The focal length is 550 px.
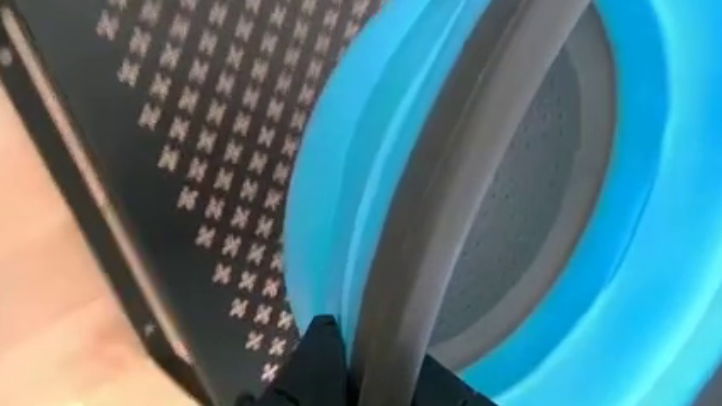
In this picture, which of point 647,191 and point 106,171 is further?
point 647,191

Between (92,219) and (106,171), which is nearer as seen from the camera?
(106,171)

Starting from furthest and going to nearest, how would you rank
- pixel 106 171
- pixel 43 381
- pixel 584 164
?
pixel 43 381
pixel 584 164
pixel 106 171

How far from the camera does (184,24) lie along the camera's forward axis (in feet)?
0.630

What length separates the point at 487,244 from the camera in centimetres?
18.2

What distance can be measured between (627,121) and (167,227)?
16.4 cm

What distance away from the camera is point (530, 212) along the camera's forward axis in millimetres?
191

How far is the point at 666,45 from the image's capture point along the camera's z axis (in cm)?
18.1

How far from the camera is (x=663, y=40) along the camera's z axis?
180mm

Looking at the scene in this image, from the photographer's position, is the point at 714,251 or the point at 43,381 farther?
the point at 43,381

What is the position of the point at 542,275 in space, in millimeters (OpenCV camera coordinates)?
(65, 27, 205)

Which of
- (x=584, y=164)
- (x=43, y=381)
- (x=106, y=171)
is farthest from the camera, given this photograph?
(x=43, y=381)

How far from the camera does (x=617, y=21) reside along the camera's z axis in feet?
0.584

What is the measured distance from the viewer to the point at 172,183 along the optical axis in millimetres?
193

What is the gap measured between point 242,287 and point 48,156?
0.154 metres

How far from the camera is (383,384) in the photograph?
73 mm

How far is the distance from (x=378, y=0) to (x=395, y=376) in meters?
0.199

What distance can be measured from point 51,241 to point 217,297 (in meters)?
0.142

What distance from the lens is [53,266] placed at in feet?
0.942

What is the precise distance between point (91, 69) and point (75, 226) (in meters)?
0.150

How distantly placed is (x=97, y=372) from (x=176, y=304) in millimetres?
151

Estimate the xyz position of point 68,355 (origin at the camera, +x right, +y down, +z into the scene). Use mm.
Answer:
(-167, 87, 293)

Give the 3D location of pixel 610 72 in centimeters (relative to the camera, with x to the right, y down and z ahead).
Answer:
(8.0, -4.2, 19.0)
